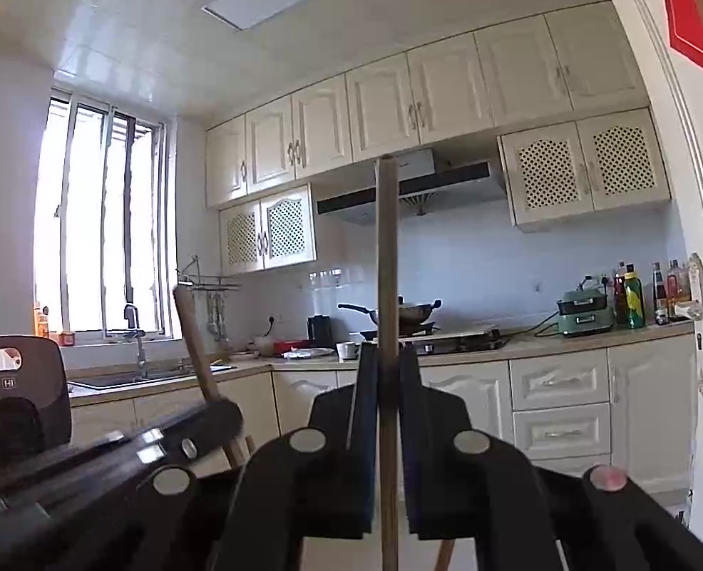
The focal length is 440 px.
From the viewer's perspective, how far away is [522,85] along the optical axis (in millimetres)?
1806

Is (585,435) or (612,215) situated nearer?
(585,435)

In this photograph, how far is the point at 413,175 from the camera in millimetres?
2105

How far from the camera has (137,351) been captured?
85.74 inches

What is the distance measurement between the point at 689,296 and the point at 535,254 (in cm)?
85.2

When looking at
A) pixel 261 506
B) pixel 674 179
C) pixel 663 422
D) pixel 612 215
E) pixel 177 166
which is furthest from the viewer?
pixel 177 166

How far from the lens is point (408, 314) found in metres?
2.195

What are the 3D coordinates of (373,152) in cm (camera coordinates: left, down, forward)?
(-10.7, -67.3, 218.3)

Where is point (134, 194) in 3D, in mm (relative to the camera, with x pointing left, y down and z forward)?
(1318, -520, 2402)

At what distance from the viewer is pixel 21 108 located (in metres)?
1.639

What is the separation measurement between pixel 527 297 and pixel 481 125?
89.5 centimetres

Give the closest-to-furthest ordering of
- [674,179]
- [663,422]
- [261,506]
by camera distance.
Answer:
[261,506] → [674,179] → [663,422]

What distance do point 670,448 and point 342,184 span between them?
213.7 centimetres

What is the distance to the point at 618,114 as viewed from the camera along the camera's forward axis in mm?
1671

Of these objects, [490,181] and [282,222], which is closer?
[490,181]

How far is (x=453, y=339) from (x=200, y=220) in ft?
5.754

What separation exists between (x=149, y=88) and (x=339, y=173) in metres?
1.241

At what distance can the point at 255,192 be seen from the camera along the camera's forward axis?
257.7cm

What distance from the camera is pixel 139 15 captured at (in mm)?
1545

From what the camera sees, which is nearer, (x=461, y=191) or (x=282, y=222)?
(x=461, y=191)

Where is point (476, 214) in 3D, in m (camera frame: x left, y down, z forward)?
(-0.664, -0.375, 2.267)

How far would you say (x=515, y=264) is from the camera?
2169 mm

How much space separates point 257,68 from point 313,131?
487 millimetres
